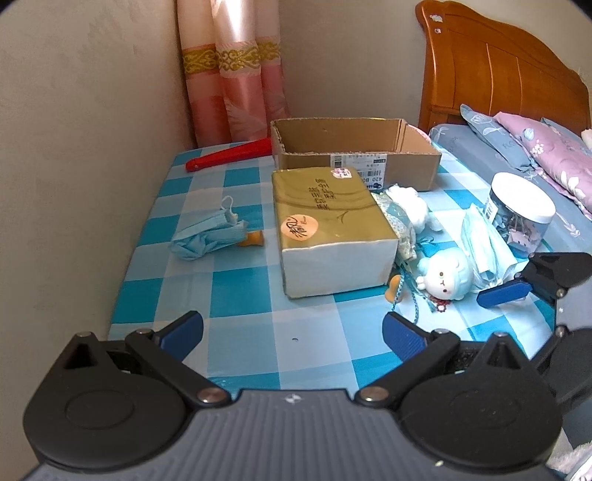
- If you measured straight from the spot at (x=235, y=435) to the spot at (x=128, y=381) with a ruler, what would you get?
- It comes to 35 mm.
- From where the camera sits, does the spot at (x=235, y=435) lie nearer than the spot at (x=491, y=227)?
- yes
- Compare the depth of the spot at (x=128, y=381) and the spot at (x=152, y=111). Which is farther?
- The farther one is the spot at (x=152, y=111).
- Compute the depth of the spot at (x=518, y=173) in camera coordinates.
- Around 695 mm.
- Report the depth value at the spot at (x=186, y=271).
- Maybe 275 mm.
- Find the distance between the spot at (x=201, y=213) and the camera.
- It's about 351 mm away.
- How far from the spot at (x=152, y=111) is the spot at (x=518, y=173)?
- About 1072 mm apart.
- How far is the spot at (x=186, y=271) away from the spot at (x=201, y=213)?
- ~104 mm
